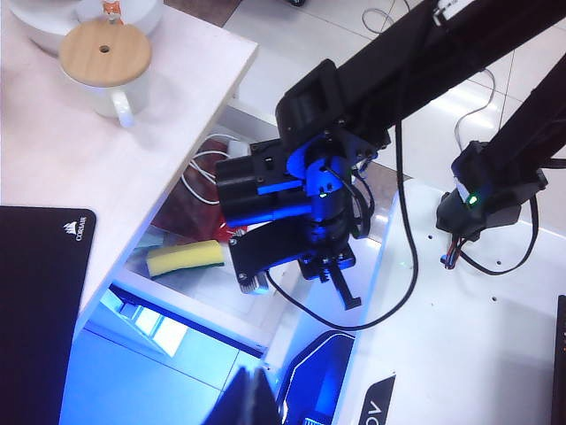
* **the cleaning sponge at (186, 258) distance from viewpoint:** 563mm.
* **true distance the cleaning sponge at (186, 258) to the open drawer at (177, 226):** 83mm.
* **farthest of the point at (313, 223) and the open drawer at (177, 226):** The open drawer at (177, 226).
